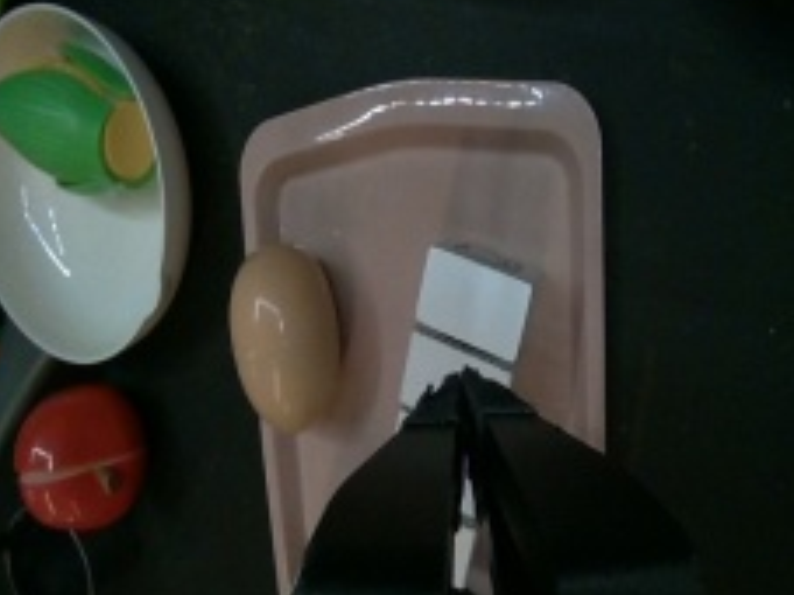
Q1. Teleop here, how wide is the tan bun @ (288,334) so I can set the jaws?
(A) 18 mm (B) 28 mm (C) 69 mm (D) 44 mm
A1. D

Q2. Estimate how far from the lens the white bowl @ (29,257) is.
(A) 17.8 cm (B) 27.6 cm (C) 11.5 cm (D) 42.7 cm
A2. B

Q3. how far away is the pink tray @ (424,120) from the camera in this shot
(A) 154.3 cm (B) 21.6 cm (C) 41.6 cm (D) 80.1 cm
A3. B

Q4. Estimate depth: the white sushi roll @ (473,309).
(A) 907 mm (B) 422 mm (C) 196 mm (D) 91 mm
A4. C

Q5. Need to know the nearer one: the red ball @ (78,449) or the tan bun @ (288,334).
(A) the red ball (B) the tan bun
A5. B

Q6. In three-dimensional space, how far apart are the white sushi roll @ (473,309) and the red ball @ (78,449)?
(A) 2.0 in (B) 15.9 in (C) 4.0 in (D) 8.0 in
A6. D

